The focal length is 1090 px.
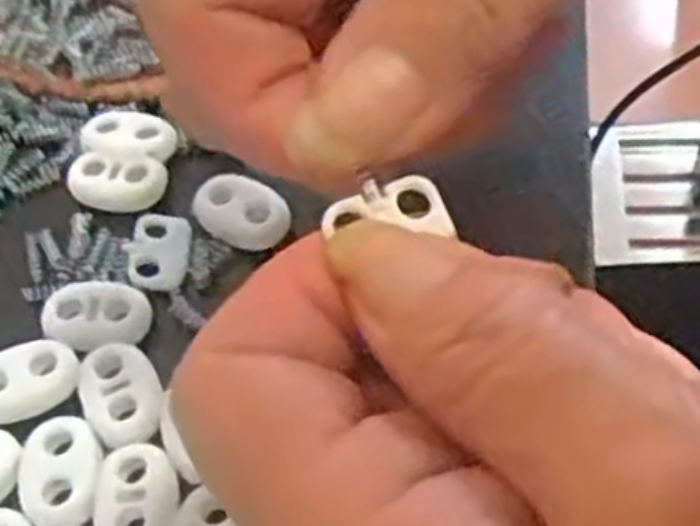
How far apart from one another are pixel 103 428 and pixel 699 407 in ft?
0.413

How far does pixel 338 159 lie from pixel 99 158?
0.107 m

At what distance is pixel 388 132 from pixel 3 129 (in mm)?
136

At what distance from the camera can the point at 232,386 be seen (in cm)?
14.2

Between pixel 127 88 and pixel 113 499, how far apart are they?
104 millimetres

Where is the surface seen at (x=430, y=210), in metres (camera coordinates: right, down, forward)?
(0.012, -0.008, 0.163)

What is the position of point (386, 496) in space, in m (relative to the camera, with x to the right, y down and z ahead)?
(0.004, 0.027, 0.128)

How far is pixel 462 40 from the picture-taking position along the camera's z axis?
6.16 inches

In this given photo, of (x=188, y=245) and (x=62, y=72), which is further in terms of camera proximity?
(x=62, y=72)

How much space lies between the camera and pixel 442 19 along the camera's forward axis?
15.6 cm

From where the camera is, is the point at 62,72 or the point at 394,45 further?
the point at 62,72

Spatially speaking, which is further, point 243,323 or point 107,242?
point 107,242

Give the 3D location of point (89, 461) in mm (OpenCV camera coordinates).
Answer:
(-49, 37, 207)

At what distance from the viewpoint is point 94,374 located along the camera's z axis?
0.712ft

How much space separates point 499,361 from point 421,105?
0.046 metres

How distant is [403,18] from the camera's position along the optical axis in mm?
157

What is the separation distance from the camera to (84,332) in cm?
22.4

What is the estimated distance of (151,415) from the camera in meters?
0.211

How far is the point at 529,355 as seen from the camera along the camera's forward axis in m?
0.128

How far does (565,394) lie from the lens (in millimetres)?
124

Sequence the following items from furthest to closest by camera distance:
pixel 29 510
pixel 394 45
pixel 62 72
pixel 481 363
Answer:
pixel 62 72
pixel 29 510
pixel 394 45
pixel 481 363

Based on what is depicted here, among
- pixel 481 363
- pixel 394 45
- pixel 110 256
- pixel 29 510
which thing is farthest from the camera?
pixel 110 256
